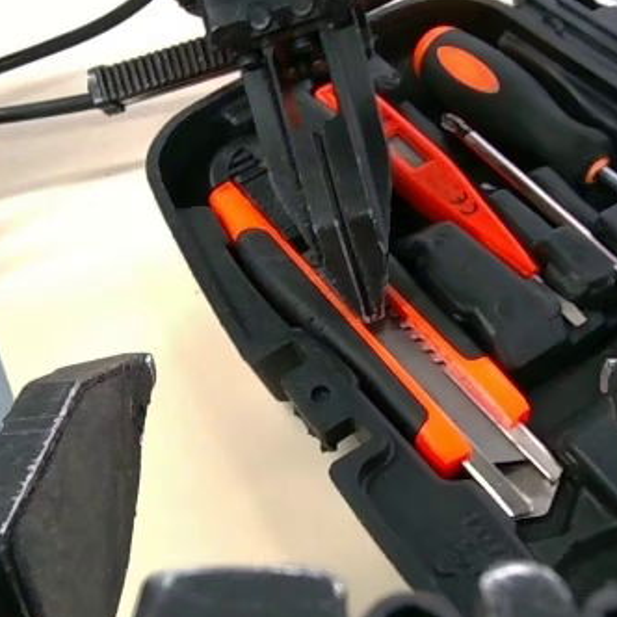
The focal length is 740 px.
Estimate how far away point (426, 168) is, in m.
0.23
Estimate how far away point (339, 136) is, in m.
0.18
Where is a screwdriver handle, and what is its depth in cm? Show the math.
Position in the image: (471, 77)
Edge pixels: (489, 139), (532, 76)
Size in pixels = √((532 − 489)² + (139 − 76)²) = 76 px
True size ≈ 2.4 cm
Distance from the camera = focal length × true size ÷ size in pixels = 740 × 2.4 ÷ 76 = 23.4 cm
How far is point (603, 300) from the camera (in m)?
0.20
